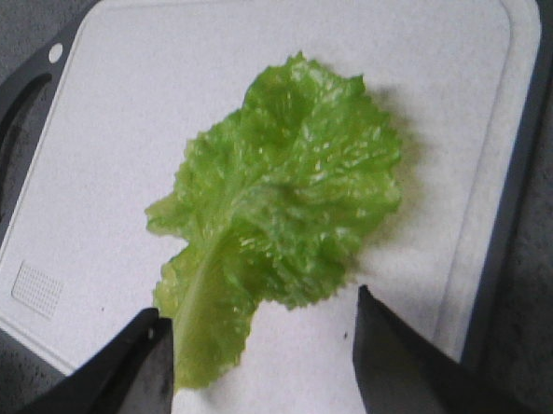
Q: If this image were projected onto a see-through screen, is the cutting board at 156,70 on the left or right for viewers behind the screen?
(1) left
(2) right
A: (2) right
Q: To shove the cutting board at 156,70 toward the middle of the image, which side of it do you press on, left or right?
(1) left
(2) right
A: (1) left
